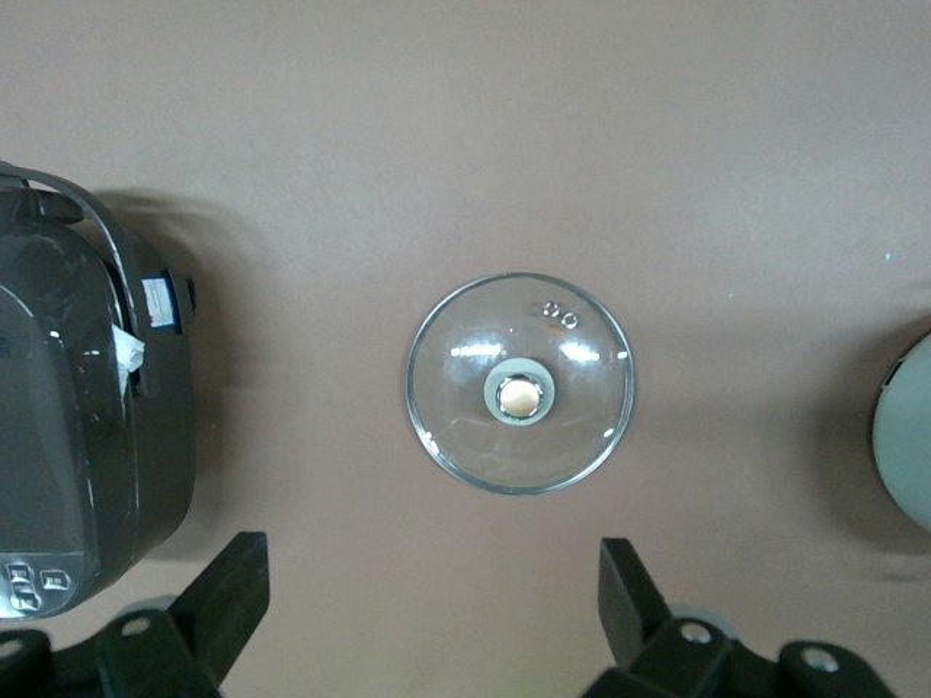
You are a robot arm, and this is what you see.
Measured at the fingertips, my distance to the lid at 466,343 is 44.4 cm.
